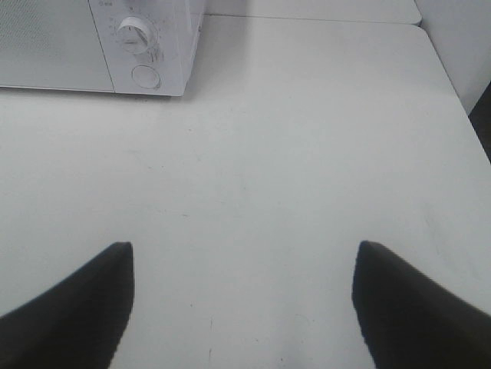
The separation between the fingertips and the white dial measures 14.9 inches.
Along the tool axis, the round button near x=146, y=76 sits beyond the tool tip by 16.0 inches.
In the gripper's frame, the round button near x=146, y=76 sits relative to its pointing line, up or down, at 0.3 inches up.
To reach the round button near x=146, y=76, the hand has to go left.
